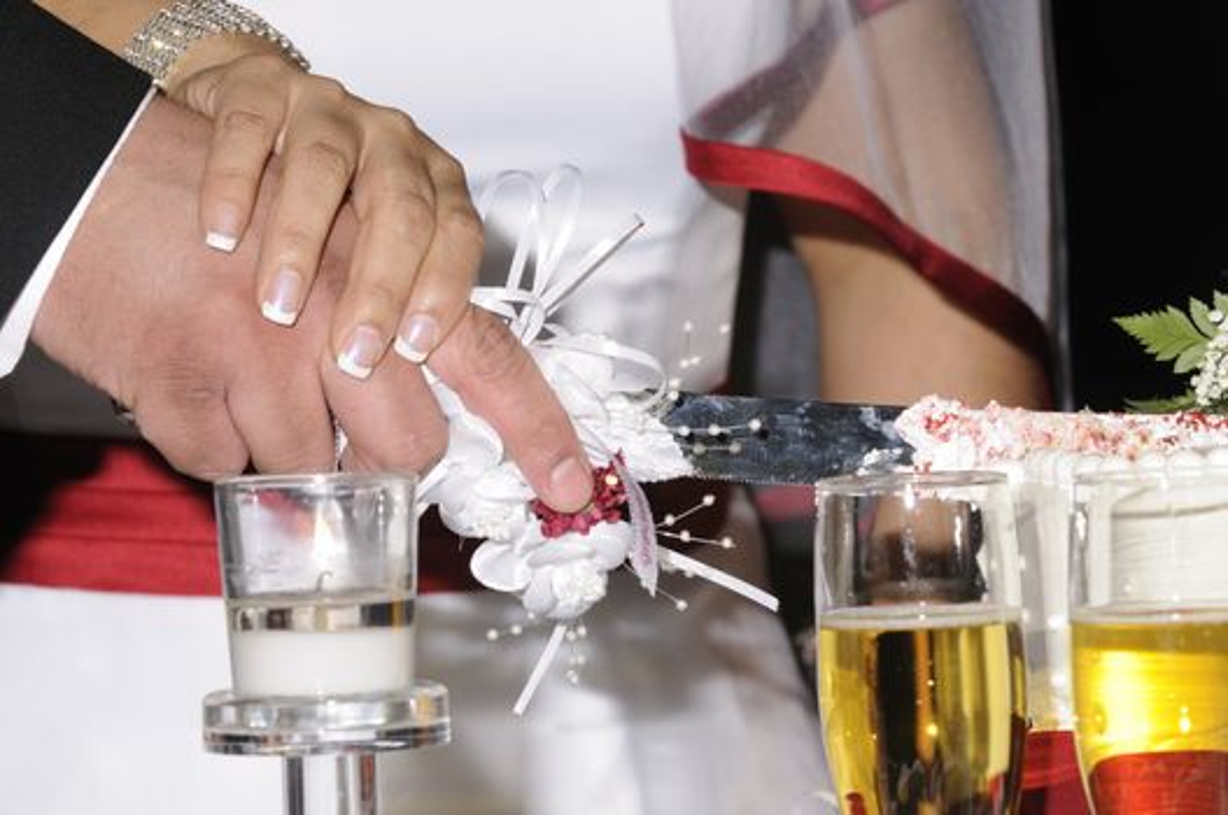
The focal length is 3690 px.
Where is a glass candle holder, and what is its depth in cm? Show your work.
Location: (318, 583)
Edges: (311, 476), (325, 695)
Size in pixels = √((325 − 311)² + (695 − 476)²) = 219 px
Physical size ≈ 6.2 cm
Distance from the camera = focal length × physical size / size in pixels = 3690 × 6.2 / 219 = 104.5 cm
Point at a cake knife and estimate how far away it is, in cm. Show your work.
Location: (784, 438)
Edges: (662, 422), (912, 448)
Size in pixels = √((912 − 662)² + (448 − 422)²) = 251 px
Physical size ≈ 8.2 cm
Distance from the camera = focal length × physical size / size in pixels = 3690 × 8.2 / 251 = 120.5 cm
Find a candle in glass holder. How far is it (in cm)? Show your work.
Location: (320, 646)
Edges: (231, 648), (411, 643)
Size in pixels = √((411 − 231)² + (648 − 643)²) = 180 px
Physical size ≈ 5.0 cm
Distance from the camera = focal length × physical size / size in pixels = 3690 × 5.0 / 180 = 102.5 cm
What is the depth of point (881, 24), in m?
1.614
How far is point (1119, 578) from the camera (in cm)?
107.2
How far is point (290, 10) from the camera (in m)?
1.551
